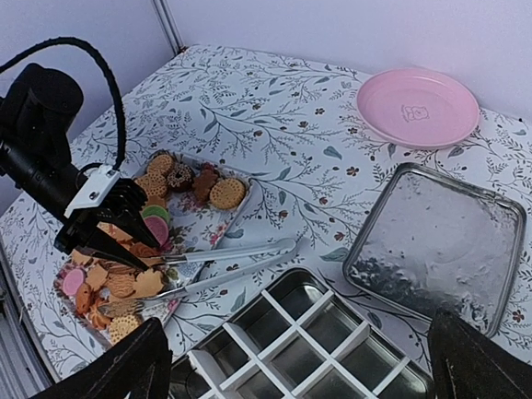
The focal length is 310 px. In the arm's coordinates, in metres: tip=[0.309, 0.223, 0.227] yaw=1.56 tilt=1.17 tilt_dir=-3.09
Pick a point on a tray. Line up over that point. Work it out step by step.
Tray: at (438, 242)
Where the gripper would land: (335, 381)
Gap right in the image ≈ 0.129 m
Gap up in the image ≈ 0.136 m
Image right, in the arm's axes = (cos(yaw), sin(yaw)) = (cos(1.56), sin(1.56)) = (0.011, 1.000)
Image up, in the arm's axes = (-sin(yaw), cos(yaw)) = (-1.000, 0.011)
Move = gap right * image right + gap up * image up = 0.129 * (0.011, 1.000) + 0.136 * (-1.000, 0.011) = (-0.135, 0.130) m
Target = tip + move = (0.309, 0.223) + (-0.135, 0.130) = (0.174, 0.353) m
Length of the move = sqrt((-0.135)^2 + 0.130^2) = 0.187 m
Lined up already (within 0.02 m)? 0.187 >= 0.02, so no
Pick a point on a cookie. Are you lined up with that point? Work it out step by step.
Cookie: at (227, 192)
Where the gripper would land: (335, 381)
Gap right in the image ≈ -0.124 m
Gap up in the image ≈ 0.237 m
Image right, in the arm's axes = (cos(yaw), sin(yaw)) = (cos(1.56), sin(1.56)) = (0.011, 1.000)
Image up, in the arm's axes = (-sin(yaw), cos(yaw)) = (-1.000, 0.011)
Move = gap right * image right + gap up * image up = -0.124 * (0.011, 1.000) + 0.237 * (-1.000, 0.011) = (-0.238, -0.121) m
Target = tip + move = (0.309, 0.223) + (-0.238, -0.121) = (0.071, 0.102) m
Length of the move = sqrt((-0.238)^2 + (-0.121)^2) = 0.267 m
Lined up (within 0.02 m)? 0.267 >= 0.02, so no
